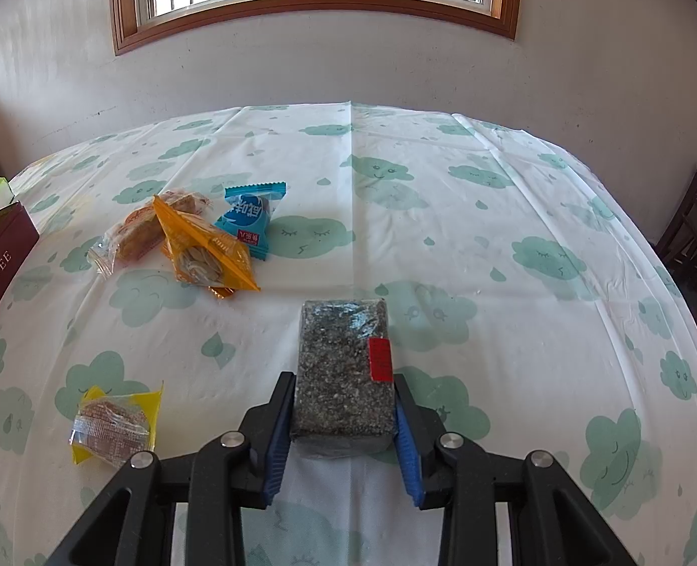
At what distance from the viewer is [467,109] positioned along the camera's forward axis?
96.6cm

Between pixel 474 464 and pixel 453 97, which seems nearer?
pixel 474 464

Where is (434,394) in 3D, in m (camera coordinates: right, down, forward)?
(0.039, 0.049, 0.127)

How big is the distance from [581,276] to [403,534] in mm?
214

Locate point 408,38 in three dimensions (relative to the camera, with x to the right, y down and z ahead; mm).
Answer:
(214, -845, 801)

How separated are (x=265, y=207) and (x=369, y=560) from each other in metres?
0.194

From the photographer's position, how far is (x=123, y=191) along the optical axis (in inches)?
9.93

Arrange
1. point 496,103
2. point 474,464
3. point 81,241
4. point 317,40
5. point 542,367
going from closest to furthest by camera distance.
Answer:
1. point 474,464
2. point 542,367
3. point 81,241
4. point 317,40
5. point 496,103

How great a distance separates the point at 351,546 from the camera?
0.268ft

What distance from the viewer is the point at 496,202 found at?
0.247 metres

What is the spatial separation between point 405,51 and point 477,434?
1.141 metres

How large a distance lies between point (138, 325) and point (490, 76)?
124.4 centimetres

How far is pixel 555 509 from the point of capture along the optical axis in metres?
0.044

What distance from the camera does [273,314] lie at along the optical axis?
0.506 feet

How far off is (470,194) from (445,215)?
50 millimetres

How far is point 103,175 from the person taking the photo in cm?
29.0

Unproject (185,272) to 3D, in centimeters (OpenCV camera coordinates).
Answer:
(-8.5, -0.6, 14.5)

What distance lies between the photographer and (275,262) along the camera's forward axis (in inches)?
7.09

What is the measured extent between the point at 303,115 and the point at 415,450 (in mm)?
436

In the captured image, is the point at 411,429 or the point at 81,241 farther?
the point at 81,241

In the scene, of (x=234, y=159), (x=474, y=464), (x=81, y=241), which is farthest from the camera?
(x=234, y=159)

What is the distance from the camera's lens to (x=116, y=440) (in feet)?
0.276

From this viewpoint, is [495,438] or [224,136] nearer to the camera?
[495,438]
